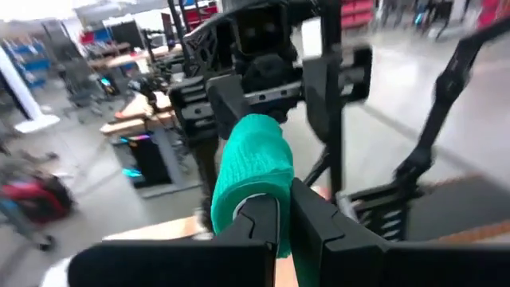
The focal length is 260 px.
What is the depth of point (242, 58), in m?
0.237
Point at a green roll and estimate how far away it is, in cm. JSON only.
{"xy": [256, 167], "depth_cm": 9.2}
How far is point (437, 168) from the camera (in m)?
2.042
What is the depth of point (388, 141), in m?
2.434
